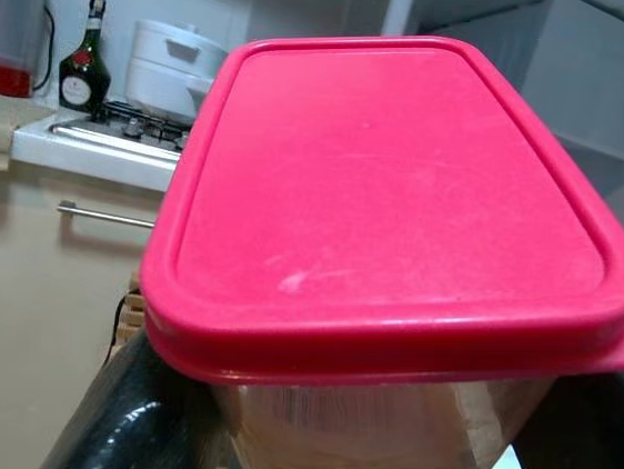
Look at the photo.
Q: How much distance separates the camera from pixel (381, 95)? Report lengths in mm. Roughly is fine.
A: Approx. 78 millimeters.
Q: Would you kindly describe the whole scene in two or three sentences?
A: A see-through container with a bright pink lid fills much of the view, held close to the camera with dark, shiny shapes on either side beneath it. Behind it is a kitchen with a stove, a white stacked pot and a dark green bottle. Below the stove is a pale cabinet front with a metal bar handle.
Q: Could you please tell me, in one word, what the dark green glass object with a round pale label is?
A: Bottle
Q: Let me check the distance from pixel (177, 376) to the pink lid @ (389, 181). Report lengths in mm. Roughly is fine.
A: Approx. 39 millimeters.
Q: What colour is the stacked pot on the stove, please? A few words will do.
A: It is white.
Q: Determine the distance from pixel (36, 48) to pixel (267, 186). Report lengths in mm. Roughly is fine.
A: Approx. 1035 millimeters.
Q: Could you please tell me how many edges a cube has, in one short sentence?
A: A cube has twelve edges.
Q: Between pixel (14, 261) and pixel (325, 160), how far is it? Report lengths in mm. Roughly is fine.
A: Approx. 642 millimeters.
